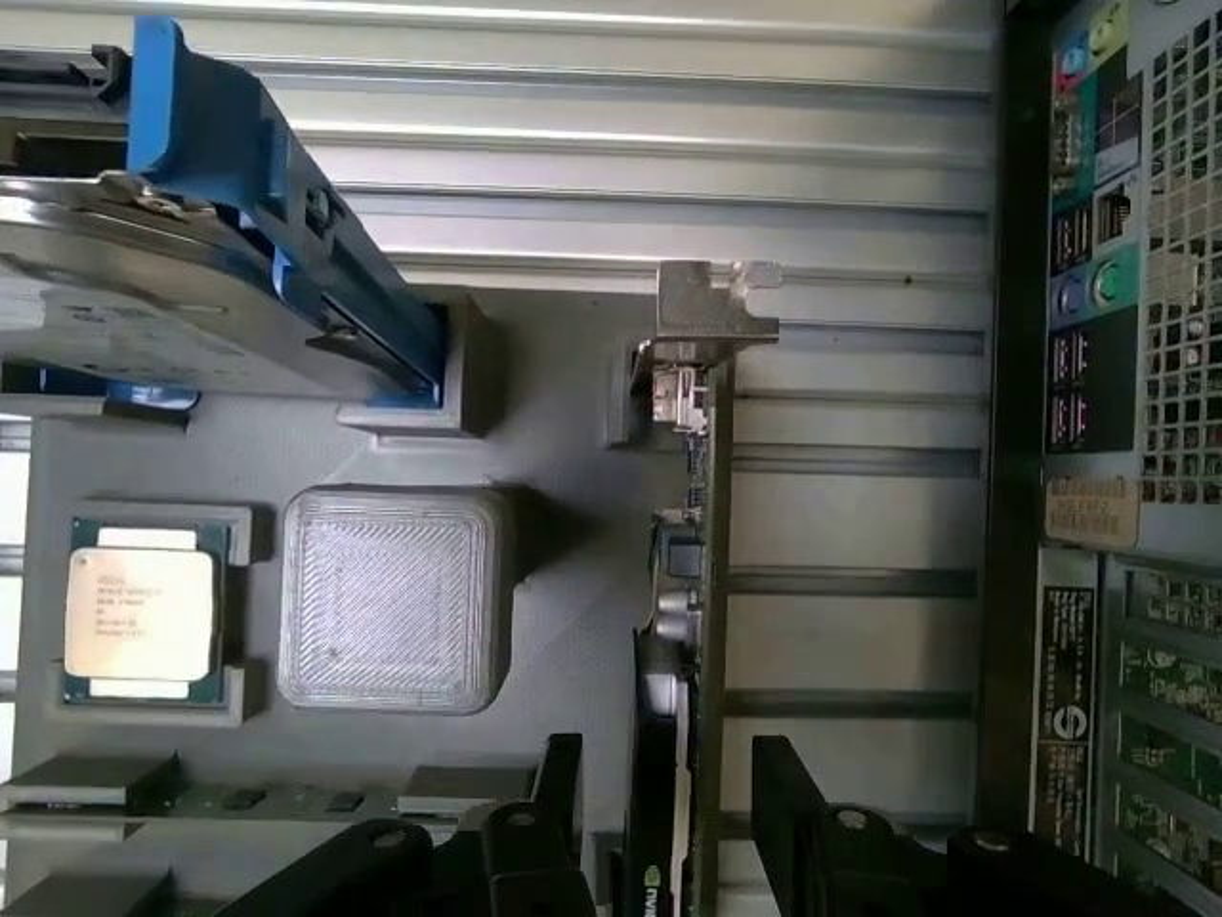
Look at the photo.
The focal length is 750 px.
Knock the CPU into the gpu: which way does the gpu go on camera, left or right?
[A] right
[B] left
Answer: [A]
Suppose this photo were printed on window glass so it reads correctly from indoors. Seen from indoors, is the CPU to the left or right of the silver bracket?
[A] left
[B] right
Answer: [A]
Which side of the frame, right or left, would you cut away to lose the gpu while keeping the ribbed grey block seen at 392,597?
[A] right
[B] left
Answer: [A]
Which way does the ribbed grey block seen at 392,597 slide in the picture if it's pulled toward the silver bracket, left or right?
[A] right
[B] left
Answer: [A]
